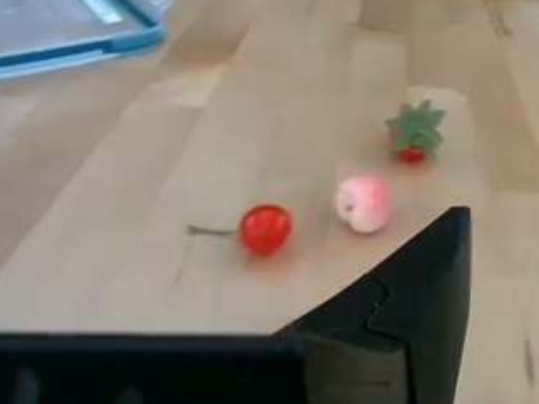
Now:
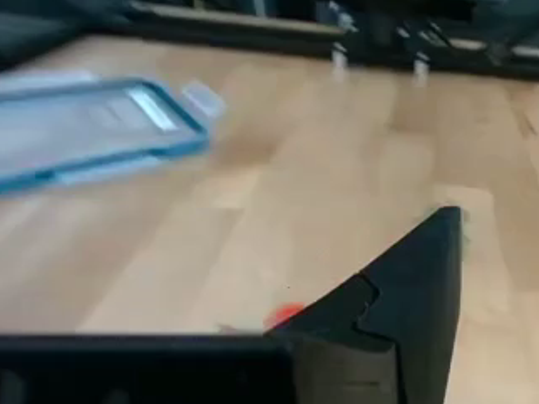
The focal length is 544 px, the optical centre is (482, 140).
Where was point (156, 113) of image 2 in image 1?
[99, 4]
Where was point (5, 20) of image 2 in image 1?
out of view
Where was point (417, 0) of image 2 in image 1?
out of view
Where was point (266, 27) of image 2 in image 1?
out of view
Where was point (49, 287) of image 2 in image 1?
out of view
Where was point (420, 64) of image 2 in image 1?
out of view
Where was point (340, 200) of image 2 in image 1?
[308, 100]
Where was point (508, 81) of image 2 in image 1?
out of view
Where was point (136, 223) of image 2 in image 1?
[87, 122]
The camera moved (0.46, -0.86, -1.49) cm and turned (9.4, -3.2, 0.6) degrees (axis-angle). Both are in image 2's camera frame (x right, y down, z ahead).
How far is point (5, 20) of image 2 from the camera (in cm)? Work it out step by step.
In image 1: out of view, so can't triangulate
Estimated depth ~ 61.2 cm
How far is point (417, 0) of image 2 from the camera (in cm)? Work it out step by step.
In image 1: out of view, so can't triangulate
Estimated depth ~ 72.2 cm
